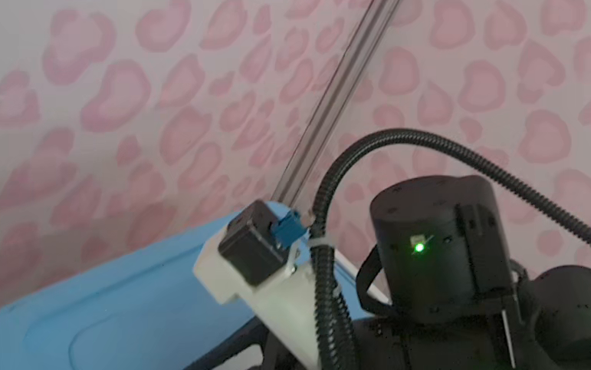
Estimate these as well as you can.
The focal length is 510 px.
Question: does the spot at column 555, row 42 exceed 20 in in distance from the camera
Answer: Yes.

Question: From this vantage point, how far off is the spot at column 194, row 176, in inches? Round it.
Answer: 26 in.

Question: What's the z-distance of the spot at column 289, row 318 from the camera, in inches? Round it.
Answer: 12 in.

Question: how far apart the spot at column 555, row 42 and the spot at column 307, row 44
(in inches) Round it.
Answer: 13 in.

